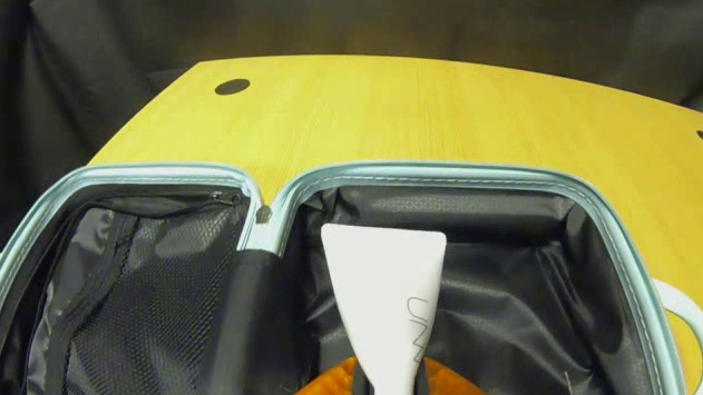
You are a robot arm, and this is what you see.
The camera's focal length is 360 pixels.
Q1. Between the spot at (x=491, y=302) and the spot at (x=116, y=60), what's closest to the camera?
A1. The spot at (x=491, y=302) sits closer.

Q2. Distance from camera: which is greater, the spot at (x=585, y=19) or the spot at (x=178, y=220)?
A2. The spot at (x=585, y=19) lies farther out.

Q3. is the spot at (x=613, y=387) more distant from the lens than the spot at (x=534, y=100)
Write 1 for yes and 0 for no.
A3. 0

Q4. Distance of the spot at (x=392, y=297) from the lens?
A4. I'd estimate 5.1 in.

